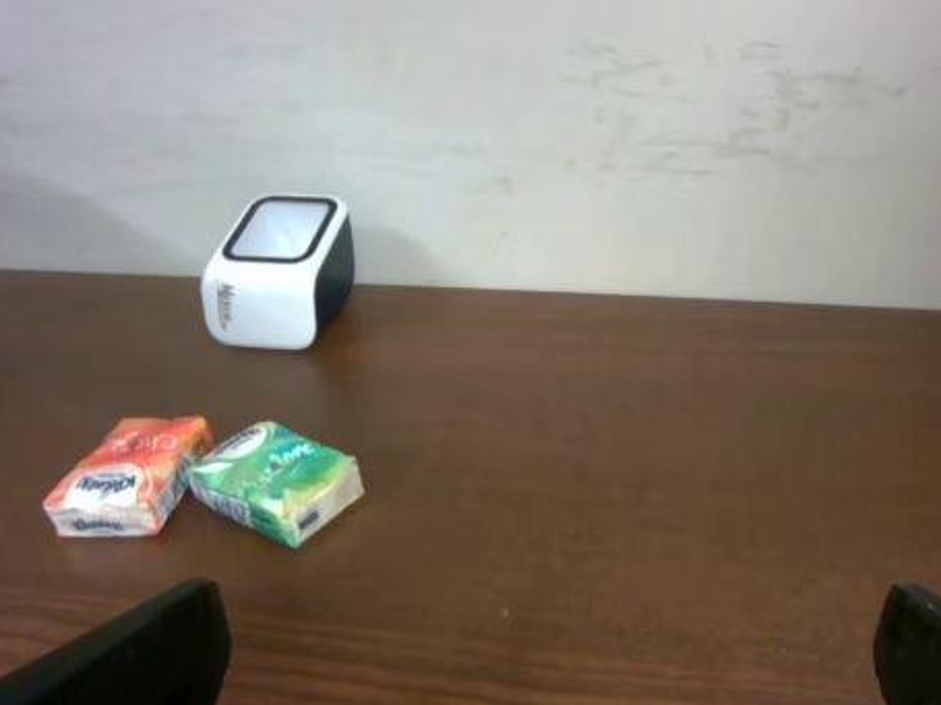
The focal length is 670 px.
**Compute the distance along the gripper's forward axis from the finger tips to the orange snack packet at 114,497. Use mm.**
202 mm.

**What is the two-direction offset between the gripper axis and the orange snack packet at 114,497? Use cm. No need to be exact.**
Left: 22 cm / down: 12 cm.

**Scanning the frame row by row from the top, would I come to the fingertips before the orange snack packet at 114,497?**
No.

